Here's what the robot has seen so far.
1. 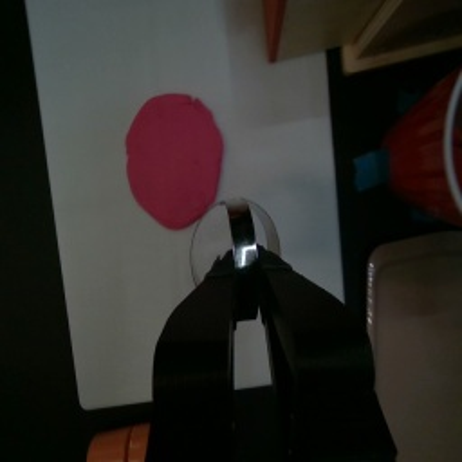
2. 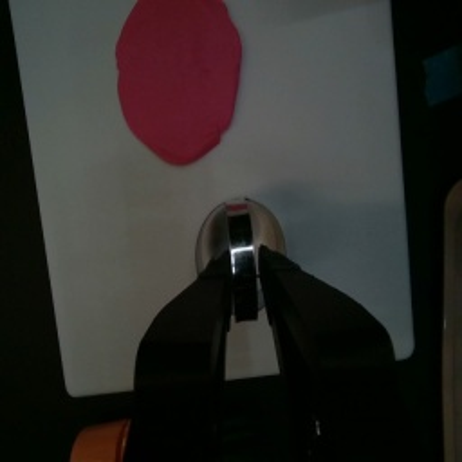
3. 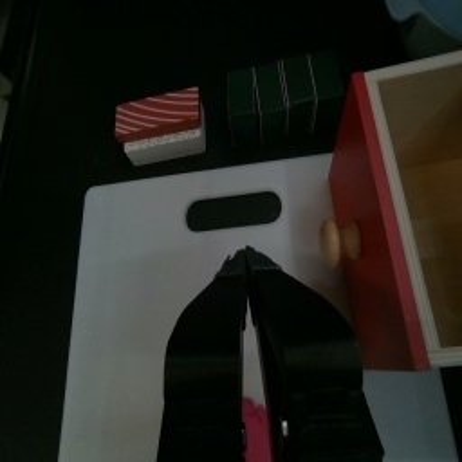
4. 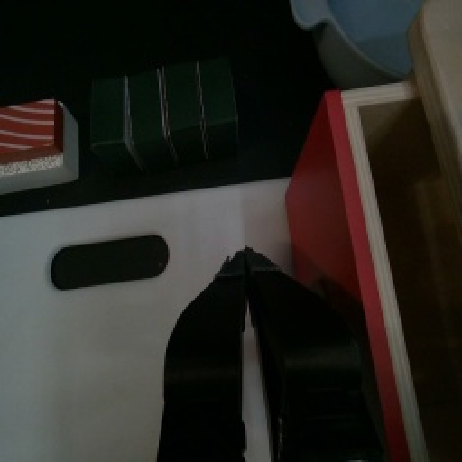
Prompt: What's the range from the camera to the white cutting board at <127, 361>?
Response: 19.1 centimeters

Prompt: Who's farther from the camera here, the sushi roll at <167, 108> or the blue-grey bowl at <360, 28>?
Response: the blue-grey bowl

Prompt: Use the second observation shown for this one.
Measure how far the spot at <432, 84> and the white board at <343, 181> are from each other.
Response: 7.9 centimeters

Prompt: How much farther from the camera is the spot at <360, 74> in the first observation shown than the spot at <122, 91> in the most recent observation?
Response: 6.5 centimeters

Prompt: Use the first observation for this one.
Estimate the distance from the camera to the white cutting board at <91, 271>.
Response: 27.8 centimeters

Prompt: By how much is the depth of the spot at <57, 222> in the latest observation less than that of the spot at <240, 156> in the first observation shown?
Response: 5.6 centimeters

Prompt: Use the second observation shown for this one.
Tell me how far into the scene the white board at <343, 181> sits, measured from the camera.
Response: 20.6 centimeters

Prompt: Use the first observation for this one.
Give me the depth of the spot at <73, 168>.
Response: 27.7 centimeters

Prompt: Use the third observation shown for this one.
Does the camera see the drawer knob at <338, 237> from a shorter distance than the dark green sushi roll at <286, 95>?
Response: yep

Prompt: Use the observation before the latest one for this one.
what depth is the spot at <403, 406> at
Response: 19.4 centimeters

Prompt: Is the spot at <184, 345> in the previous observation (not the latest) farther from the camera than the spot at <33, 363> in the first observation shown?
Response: nope

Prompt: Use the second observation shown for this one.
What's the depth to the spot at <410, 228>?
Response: 20.3 centimeters

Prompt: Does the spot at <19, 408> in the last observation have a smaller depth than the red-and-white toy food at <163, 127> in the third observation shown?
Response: yep

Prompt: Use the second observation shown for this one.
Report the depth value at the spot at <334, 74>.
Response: 20.3 centimeters

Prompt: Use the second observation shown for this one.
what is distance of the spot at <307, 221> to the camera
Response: 21.0 centimeters

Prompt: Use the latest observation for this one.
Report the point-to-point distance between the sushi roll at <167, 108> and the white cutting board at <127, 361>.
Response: 13.2 centimeters

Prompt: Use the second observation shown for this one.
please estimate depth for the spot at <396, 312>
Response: 20.6 centimeters

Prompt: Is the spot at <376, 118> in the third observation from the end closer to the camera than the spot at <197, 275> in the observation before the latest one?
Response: yep

